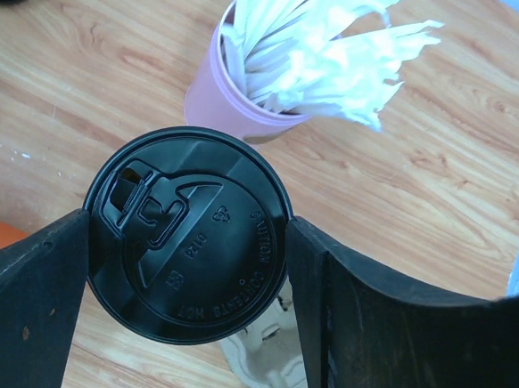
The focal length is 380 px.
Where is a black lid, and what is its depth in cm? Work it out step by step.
Location: (186, 204)
Opposite edges: (187, 127), (187, 343)
Size in pixels = 343 − 127 = 216 px
Physical size ≈ 7.9 cm
Depth = focal length × physical size ÷ size in pixels = 380 × 7.9 ÷ 216 = 13.9 cm
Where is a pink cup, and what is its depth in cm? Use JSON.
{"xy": [218, 109], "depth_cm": 32.1}
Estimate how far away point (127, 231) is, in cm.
13.8
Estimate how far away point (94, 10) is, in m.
0.425
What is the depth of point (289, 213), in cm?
14.1
